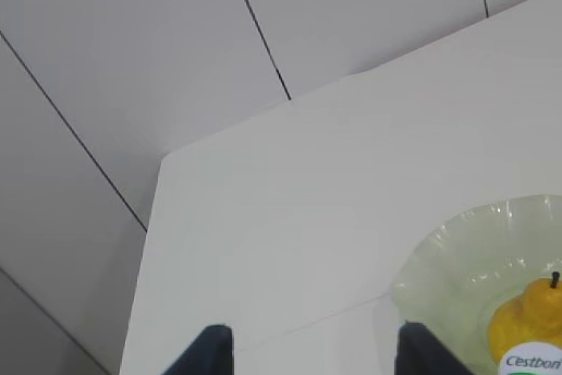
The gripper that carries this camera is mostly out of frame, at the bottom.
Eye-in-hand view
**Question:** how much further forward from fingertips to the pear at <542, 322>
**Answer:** ~9.1in

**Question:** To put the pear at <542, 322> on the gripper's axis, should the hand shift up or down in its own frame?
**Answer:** Down

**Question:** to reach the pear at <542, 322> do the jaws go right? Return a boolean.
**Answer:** True

